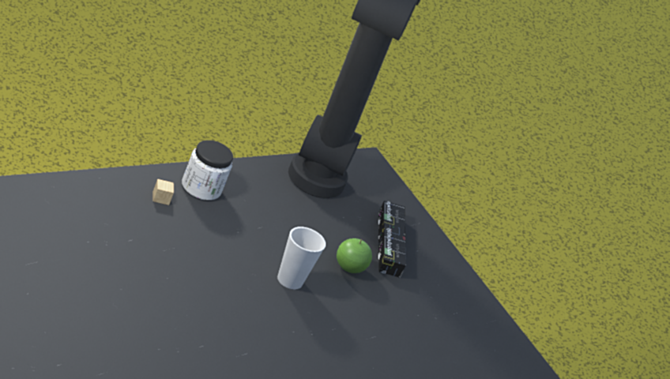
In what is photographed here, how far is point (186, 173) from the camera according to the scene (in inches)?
193.66

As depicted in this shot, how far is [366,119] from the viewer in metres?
7.178

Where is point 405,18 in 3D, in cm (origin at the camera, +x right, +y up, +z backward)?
(13.7, 33.1, -471.9)

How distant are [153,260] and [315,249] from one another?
1.056ft

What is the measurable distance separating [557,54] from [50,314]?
3.677 metres

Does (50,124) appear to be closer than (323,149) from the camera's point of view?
No

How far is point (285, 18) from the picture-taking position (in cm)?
747.6

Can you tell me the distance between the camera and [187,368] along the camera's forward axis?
4494 mm

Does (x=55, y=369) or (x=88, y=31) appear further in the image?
(x=88, y=31)

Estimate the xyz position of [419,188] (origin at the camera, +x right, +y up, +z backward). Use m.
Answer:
(0.244, 0.003, -6.985)

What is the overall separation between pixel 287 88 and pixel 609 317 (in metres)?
1.180

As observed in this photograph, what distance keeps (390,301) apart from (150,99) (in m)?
2.156

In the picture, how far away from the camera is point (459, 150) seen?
7.217 m

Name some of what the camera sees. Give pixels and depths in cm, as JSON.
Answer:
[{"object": "jar", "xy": [208, 170], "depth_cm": 487.8}, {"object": "cube", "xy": [163, 192], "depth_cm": 485.3}]

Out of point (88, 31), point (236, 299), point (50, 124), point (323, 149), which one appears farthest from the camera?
point (88, 31)

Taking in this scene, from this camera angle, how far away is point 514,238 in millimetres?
6945

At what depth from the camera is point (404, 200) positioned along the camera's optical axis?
5.173 meters

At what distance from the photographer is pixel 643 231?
23.647 ft
